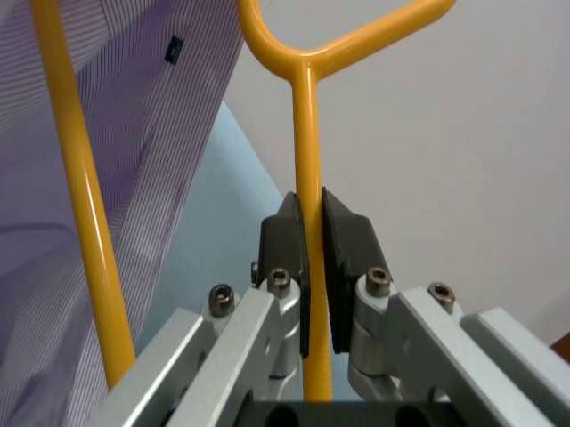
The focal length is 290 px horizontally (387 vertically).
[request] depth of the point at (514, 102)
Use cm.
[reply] Its depth is about 54.0 cm.
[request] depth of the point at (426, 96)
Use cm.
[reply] Its depth is about 56.0 cm.
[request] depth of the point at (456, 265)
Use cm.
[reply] Its depth is about 58.2 cm.
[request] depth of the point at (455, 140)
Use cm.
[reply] Its depth is about 56.0 cm.
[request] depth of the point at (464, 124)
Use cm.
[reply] Its depth is about 55.5 cm.
